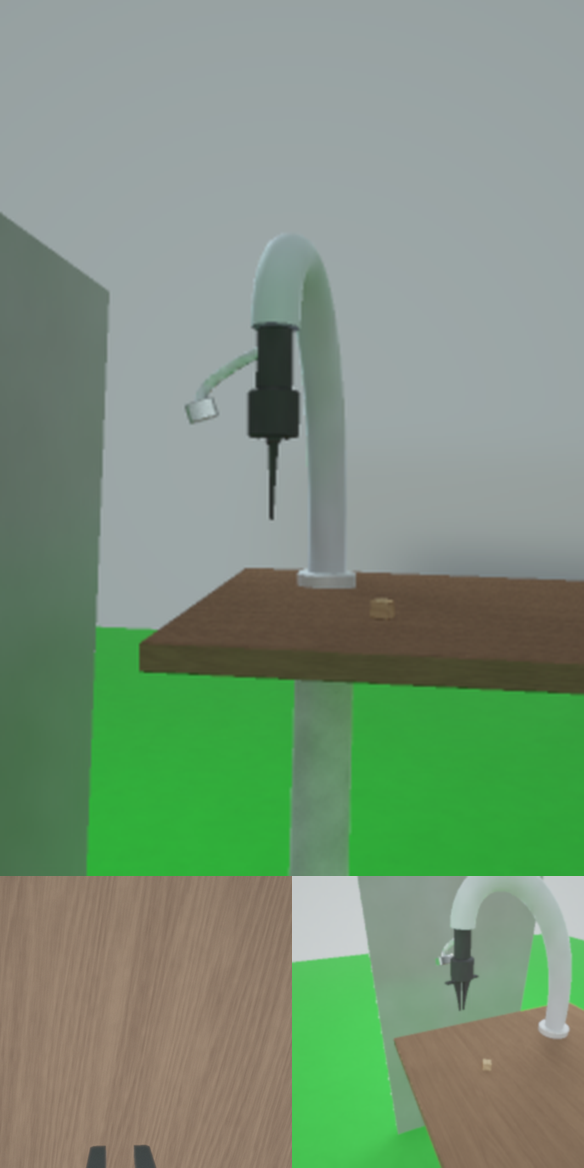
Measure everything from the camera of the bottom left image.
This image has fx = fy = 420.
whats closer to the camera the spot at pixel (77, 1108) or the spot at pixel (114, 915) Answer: That's the spot at pixel (114, 915).
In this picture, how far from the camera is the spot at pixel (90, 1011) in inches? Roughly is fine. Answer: Its depth is about 9 inches.
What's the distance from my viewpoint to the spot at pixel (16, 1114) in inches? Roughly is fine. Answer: Close to 10 inches.
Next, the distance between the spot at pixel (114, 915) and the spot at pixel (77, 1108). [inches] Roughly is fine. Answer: It comes to 5 inches.
